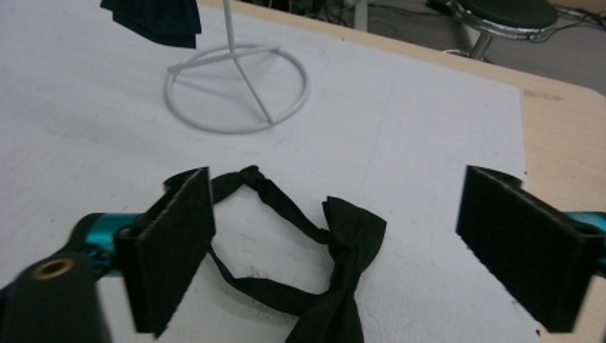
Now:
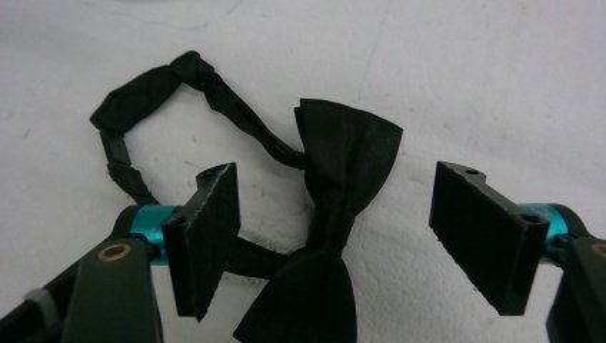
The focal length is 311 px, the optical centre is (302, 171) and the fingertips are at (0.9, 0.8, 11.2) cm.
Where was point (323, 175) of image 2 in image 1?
[341, 242]
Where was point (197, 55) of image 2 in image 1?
[257, 168]
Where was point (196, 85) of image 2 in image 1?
[254, 186]
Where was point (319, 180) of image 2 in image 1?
[338, 245]
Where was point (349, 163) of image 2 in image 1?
[356, 236]
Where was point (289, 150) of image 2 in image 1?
[317, 227]
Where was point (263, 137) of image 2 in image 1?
[299, 219]
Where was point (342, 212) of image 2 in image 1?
[354, 266]
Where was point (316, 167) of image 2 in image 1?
[336, 237]
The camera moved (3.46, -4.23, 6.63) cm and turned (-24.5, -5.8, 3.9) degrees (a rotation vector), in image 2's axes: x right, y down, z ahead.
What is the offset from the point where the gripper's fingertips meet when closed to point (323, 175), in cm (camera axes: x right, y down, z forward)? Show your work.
In image 1: (341, 242)
Lens distortion: small
Without the rotation = (341, 242) rotated by (24.5, 5.8, -3.9) degrees = (374, 103)
Shift in y = 103 - 175 = -72 px
Pixels from centre = 103 - 171 = -68 px
Depth = (focal length * move down - pixels from centre * move ahead) / shift = (311 * (-4.23) - (-68) * 6.63) / (-72) = (-1315.53 - (-450.84)) / (-72) = -864.69 / (-72) = 12.0 cm
Right of the camera = (x - centre x) * depth / focal length = (323 - 302) * 12.0 / 311 = 0.8 cm
Down from the camera = (y - centre y) * depth / focal length = (175 - 171) * 12.0 / 311 = 0.2 cm
Offset = (right, down, depth) - fingertips = (0.8, 0.2, 12.0) - (0.9, 0.8, 11.2) = (-0.1, -0.6, 0.8) cm
If I closed now, would that point be between the fingertips? maybe
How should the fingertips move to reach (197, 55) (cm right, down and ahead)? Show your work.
In image 1: (257, 168)
Lens distortion: small
Without the rotation = (257, 168) rotated by (24.5, 5.8, -3.9) degrees = (281, 29)
Shift in x = 281 - 197 = 84 px
Pixels from centre = 281 - 302 = -21 px
Depth = (focal length * move right - pixels from centre * move ahead) / shift = (311 * 3.46 - (-21) * 6.63) / 84 = (1076.06 - (-139.23)) / 84 = 1215.29 / 84 = 14.5 cm
Right of the camera = (x - centre x) * depth / focal length = (197 - 302) * 14.5 / 311 = -4.9 cm
Down from the camera = (y - centre y) * depth / focal length = (55 - 171) * 14.5 / 311 = -5.4 cm
Offset = (right, down, depth) - fingertips = (-4.9, -5.4, 14.5) - (0.9, 0.8, 11.2) = (-5.8, -6.2, 3.3) cm
If I closed now, would that point be between the fingertips? no
